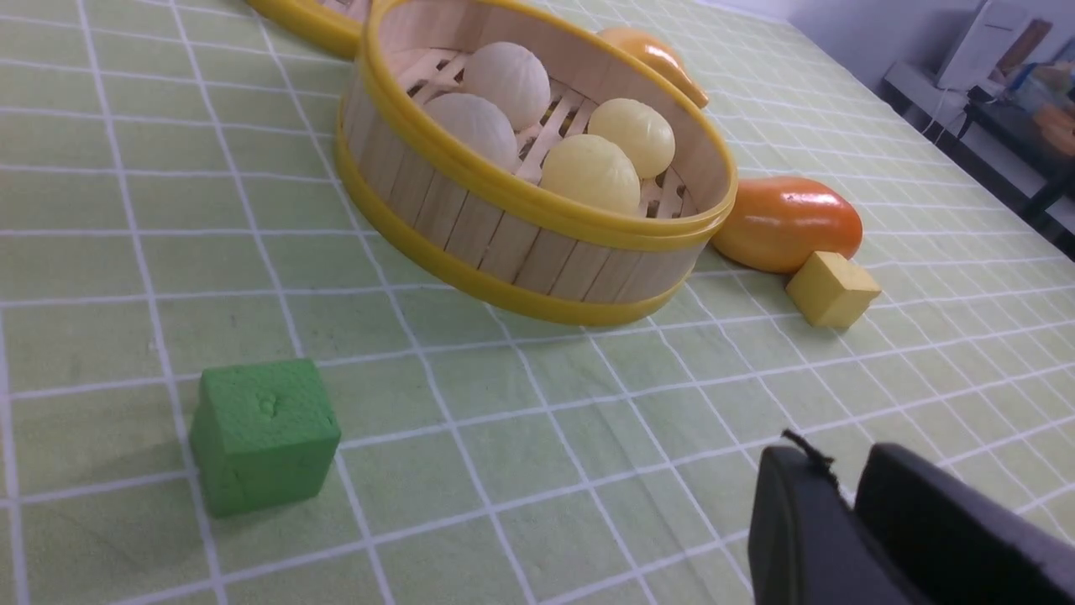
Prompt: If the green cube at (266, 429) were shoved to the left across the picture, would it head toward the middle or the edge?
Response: the edge

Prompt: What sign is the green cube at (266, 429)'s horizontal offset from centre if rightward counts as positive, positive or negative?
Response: negative

